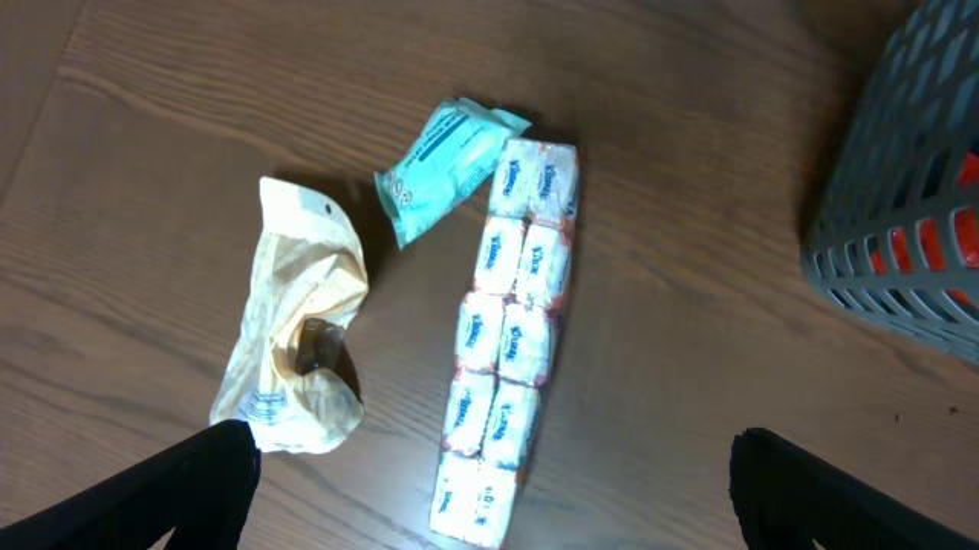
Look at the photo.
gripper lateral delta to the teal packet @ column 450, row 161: left: 3.1 centimetres
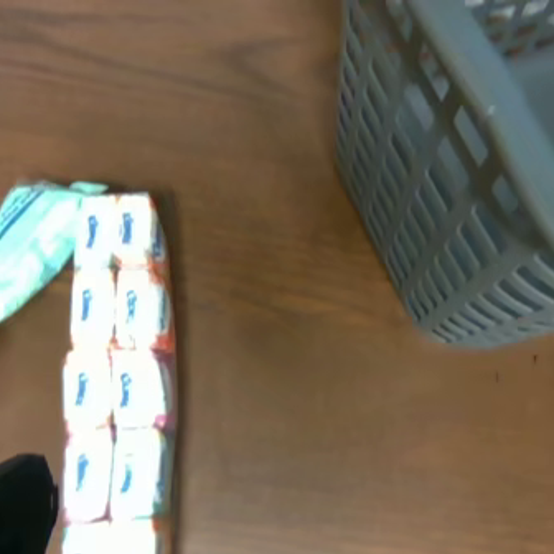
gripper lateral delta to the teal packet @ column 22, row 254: left: 20.7 centimetres
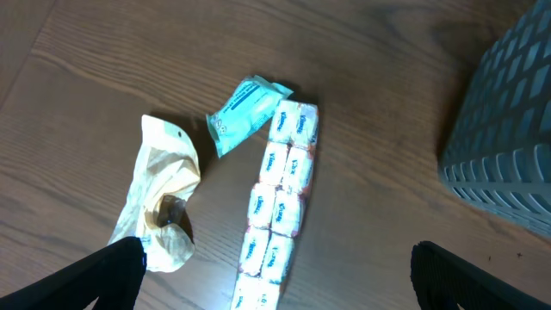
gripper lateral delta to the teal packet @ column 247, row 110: left: 4.0 centimetres
